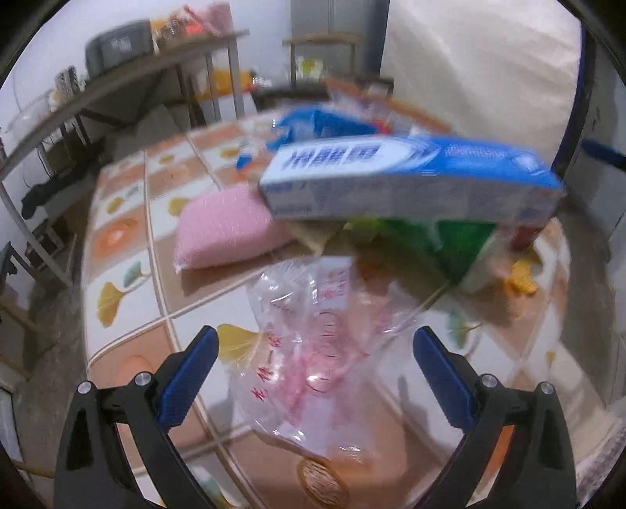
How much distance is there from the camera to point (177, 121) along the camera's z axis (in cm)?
101.8

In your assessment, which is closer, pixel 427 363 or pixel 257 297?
pixel 427 363

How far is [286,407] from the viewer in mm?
118

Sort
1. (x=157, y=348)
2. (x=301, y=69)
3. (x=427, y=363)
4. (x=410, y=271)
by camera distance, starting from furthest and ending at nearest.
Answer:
(x=301, y=69) → (x=410, y=271) → (x=157, y=348) → (x=427, y=363)

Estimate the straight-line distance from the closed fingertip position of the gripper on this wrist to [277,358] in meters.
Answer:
0.03

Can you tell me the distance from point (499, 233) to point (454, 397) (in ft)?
0.36

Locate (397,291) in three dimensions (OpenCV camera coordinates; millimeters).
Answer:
(61, 20, 166)

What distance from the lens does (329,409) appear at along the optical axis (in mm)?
117

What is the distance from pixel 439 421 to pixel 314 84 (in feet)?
4.37

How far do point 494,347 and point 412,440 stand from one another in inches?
3.61

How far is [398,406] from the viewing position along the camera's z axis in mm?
116

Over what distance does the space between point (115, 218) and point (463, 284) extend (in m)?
0.39

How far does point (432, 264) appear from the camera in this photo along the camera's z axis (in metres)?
0.17

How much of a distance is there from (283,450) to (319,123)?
9.31 inches

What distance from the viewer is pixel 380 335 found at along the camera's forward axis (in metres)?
0.15

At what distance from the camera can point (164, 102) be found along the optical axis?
3.558 ft

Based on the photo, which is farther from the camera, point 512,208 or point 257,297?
point 257,297

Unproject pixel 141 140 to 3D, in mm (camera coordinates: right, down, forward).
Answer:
(-880, -636, 880)

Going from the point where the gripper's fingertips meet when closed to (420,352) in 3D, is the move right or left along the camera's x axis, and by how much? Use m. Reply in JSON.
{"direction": "right", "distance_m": 0.050}

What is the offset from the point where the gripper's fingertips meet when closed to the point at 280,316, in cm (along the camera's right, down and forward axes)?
(-2.1, -0.1, 2.2)

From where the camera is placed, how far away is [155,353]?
13.2cm

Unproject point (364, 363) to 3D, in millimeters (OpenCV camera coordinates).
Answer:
(31, 61, 135)

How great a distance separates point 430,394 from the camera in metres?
0.12

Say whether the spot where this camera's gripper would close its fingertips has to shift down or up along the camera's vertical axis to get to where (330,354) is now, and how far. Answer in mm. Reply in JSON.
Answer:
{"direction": "down", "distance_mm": 20}

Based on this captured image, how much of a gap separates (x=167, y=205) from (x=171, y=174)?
9.0cm

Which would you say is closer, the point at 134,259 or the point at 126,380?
the point at 126,380

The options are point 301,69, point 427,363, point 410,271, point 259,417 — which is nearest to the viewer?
point 427,363
